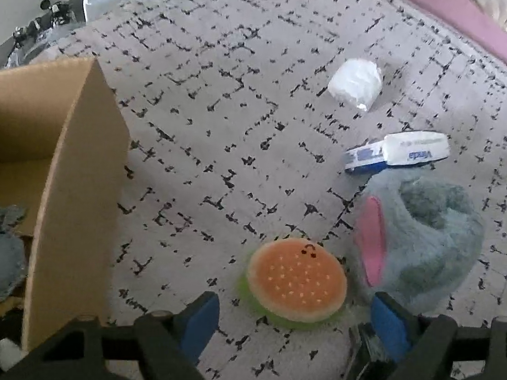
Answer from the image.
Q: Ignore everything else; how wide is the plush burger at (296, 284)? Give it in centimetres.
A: 5.8 cm
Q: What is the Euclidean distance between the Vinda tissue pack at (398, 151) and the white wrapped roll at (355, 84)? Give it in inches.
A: 4.0 in
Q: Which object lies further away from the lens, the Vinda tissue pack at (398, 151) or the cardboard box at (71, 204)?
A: The Vinda tissue pack
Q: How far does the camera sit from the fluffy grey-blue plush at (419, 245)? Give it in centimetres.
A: 16.7 cm
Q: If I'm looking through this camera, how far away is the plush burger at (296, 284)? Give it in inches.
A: 7.3 in
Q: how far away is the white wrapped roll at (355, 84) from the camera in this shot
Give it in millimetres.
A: 270 mm
